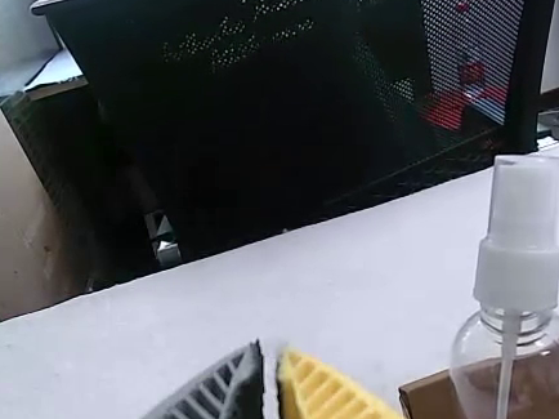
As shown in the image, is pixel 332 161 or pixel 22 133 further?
pixel 22 133

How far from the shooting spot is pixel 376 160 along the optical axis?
680mm

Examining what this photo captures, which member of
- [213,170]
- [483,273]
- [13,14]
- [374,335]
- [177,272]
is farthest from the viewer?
[13,14]

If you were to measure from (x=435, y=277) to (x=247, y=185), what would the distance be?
34.0 centimetres

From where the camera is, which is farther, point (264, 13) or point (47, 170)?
point (47, 170)

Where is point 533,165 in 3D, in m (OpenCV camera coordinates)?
(0.071, -0.012, 0.160)

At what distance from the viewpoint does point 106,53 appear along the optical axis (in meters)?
0.56

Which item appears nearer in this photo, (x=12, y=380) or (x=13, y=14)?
(x=12, y=380)

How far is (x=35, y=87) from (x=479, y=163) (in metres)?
1.26

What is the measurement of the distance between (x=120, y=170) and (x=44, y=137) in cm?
23.2

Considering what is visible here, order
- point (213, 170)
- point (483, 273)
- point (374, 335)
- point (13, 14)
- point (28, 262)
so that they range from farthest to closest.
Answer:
point (13, 14)
point (28, 262)
point (213, 170)
point (374, 335)
point (483, 273)

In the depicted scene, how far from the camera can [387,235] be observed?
0.43 metres

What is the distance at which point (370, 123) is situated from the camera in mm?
651

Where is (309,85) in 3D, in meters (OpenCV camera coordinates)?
(0.032, -0.128, 0.613)

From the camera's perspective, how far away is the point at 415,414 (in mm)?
231

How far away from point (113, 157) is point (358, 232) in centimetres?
138.6

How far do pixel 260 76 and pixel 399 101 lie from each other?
6.17 inches

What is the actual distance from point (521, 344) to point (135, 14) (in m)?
0.47

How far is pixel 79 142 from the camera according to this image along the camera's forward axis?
1.68 metres

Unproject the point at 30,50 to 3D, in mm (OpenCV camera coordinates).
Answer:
(-747, -473, 1826)

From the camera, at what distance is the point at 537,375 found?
17.2 cm

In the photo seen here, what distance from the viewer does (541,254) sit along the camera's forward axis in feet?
0.53

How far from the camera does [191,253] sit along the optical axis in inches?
28.61
